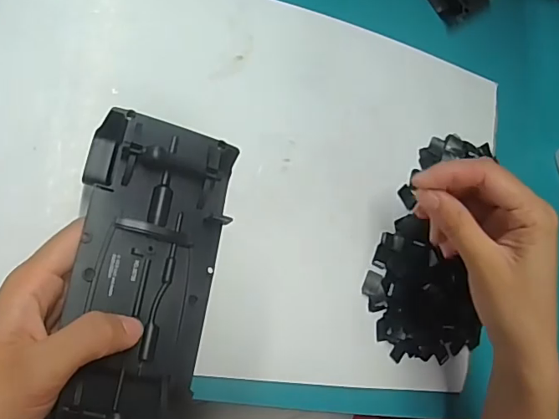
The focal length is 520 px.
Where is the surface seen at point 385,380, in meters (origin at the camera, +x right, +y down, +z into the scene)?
(0.078, 0.116, 0.347)

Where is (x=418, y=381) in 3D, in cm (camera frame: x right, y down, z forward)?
(10.7, 12.1, 35.9)

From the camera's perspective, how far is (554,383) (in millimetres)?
275

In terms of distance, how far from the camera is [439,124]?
15.23 inches

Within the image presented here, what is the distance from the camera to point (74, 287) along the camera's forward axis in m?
0.217

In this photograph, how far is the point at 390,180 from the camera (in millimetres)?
364

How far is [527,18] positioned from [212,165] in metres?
0.377

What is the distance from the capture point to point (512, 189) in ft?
0.875

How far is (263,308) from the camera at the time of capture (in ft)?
1.036

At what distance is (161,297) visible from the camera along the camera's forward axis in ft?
0.777

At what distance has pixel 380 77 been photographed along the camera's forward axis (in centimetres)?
36.8

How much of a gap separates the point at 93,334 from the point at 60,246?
0.051 metres

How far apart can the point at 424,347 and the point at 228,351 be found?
153mm

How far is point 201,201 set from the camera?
0.260m

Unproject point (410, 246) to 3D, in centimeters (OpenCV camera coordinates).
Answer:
(9.2, 2.3, 35.2)
